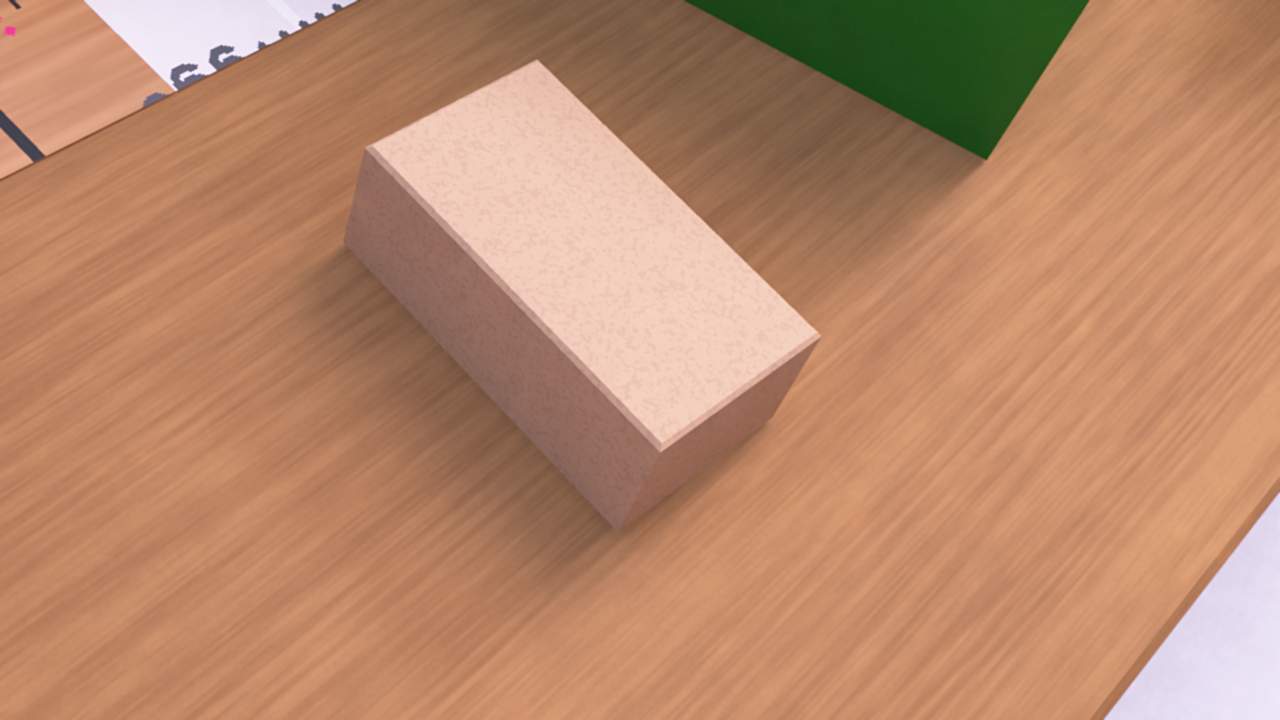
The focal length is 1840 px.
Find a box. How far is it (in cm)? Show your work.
Location: (575, 289)
Opposite edges: (421, 119), (731, 447)
Span in the image = sqrt((731 - 421)^2 + (447 - 119)^2) = 451 px
Actual span: about 7.3 cm
Distance from the camera = focal length * actual span / span in the image = 1840 * 7.3 / 451 = 29.8 cm
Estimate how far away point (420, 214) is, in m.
0.288
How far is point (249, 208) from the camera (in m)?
0.310
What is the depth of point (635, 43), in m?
0.358
